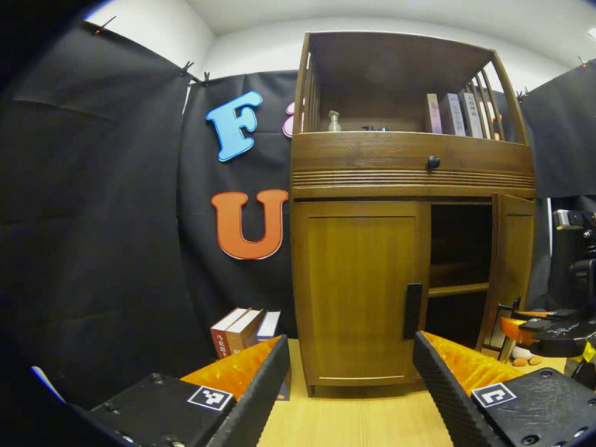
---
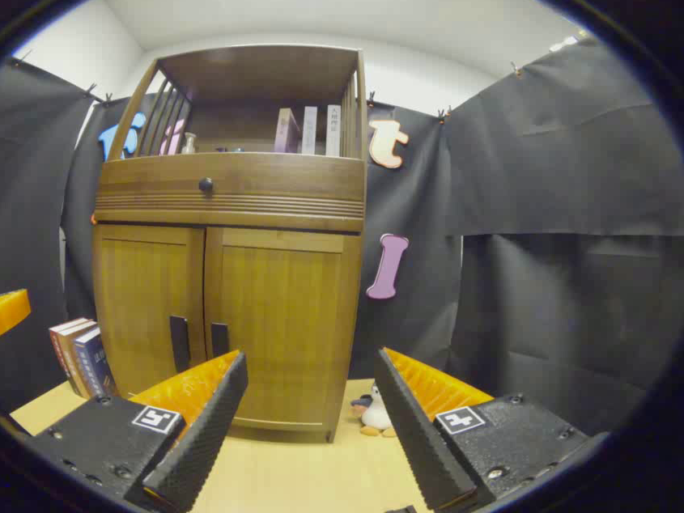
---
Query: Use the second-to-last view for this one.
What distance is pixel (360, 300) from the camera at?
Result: The distance from the camera to pixel (360, 300) is 446 mm.
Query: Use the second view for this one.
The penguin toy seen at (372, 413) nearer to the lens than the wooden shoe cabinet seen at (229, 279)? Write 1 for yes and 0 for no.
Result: 0
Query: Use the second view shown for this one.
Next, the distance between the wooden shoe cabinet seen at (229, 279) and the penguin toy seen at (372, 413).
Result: The real-world distance between the wooden shoe cabinet seen at (229, 279) and the penguin toy seen at (372, 413) is approximately 529 mm.
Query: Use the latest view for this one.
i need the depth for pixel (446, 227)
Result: The distance from the camera to pixel (446, 227) is 1120 mm.
